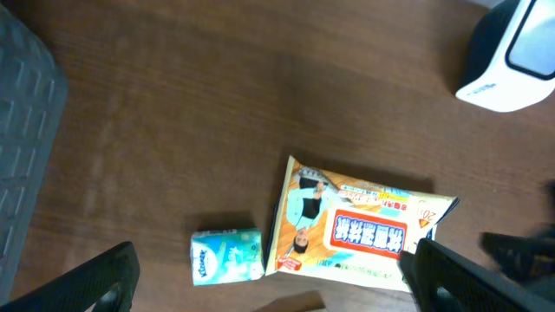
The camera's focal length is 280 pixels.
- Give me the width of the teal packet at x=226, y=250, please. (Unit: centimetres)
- Close to 7.4 centimetres.
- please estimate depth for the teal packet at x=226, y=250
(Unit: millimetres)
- Looks like 296 millimetres.
